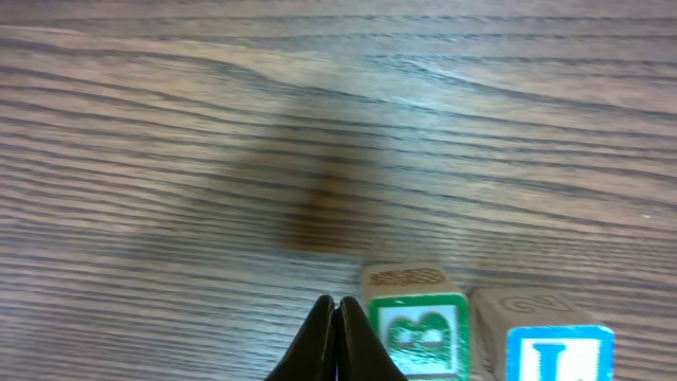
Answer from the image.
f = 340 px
Q1. For this image, determine the depth of pixel column 417, row 113.
A1. 12.3 centimetres

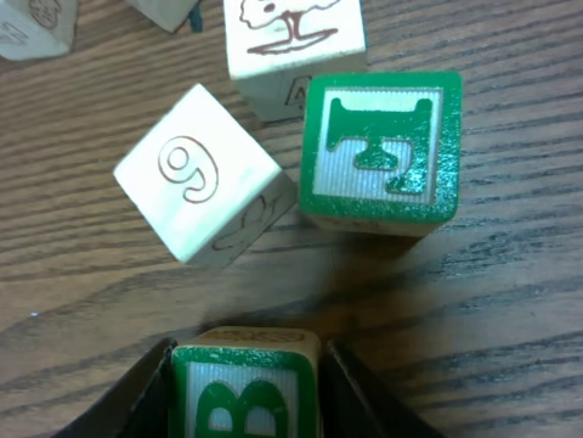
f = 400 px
Q2. For this image, determine the depth of pixel column 0, row 301.
A2. 12.7 centimetres

